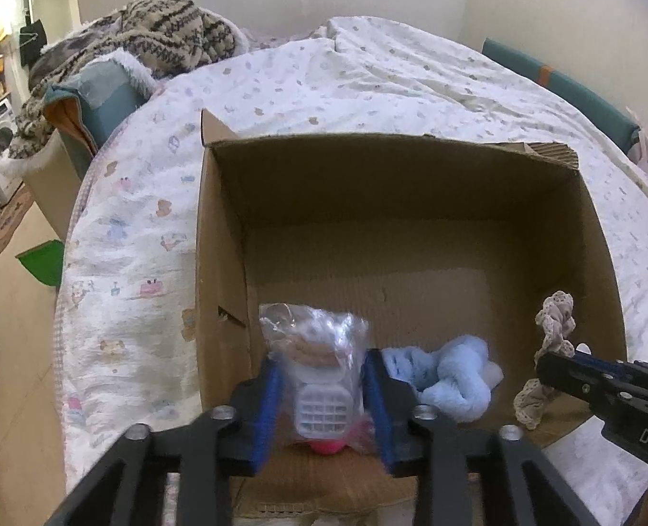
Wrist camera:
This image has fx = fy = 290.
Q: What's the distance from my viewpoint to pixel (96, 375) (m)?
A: The camera is 0.178 m from pixel (96, 375).
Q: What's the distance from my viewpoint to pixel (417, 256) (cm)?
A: Approximately 23.8 cm.
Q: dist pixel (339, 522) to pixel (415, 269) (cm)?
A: I'd say 20.2 cm.
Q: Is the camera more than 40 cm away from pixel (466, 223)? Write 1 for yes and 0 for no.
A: 0
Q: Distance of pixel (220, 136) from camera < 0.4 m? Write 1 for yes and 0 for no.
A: 1
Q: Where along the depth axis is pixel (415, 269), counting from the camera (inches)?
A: I'd estimate 9.2 in.
